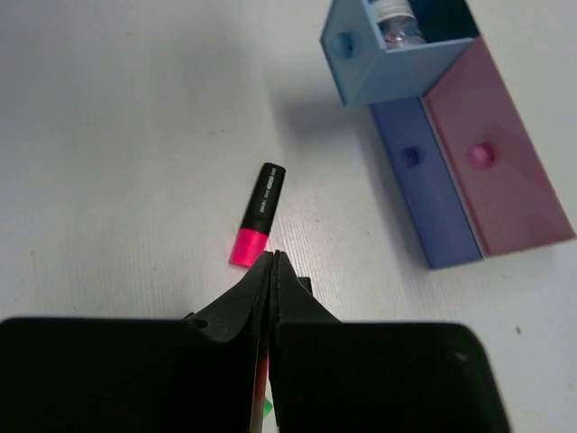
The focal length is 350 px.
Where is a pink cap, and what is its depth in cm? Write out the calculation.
Pixel: (246, 246)
Edge pixels: (242, 267), (255, 230)
Span in the image = √((255 - 242)² + (267 - 230)²) = 39 px
Actual span ≈ 3.5 cm
Distance = focal length × actual span / span in the image = 350 × 3.5 / 39 = 31.4 cm
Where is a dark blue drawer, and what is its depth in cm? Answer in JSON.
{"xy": [423, 179], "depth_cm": 34.0}
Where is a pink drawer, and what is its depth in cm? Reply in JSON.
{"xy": [496, 170], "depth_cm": 25.7}
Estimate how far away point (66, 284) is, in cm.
29.6
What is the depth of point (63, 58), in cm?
35.0
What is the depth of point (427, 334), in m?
0.03
